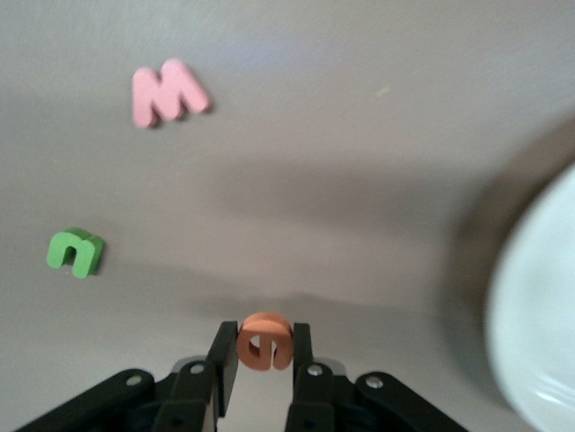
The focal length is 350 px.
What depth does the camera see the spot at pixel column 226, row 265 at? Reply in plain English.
The depth is 192 millimeters.
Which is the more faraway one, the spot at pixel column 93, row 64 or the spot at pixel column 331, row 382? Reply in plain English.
Looks like the spot at pixel column 93, row 64.
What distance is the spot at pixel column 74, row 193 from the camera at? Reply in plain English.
Estimated at 183 millimeters.
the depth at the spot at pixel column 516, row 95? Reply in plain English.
That's 161 millimeters.
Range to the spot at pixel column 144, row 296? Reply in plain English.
Roughly 200 millimeters from the viewpoint.
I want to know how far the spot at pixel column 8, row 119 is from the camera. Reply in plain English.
Close to 173 millimeters.
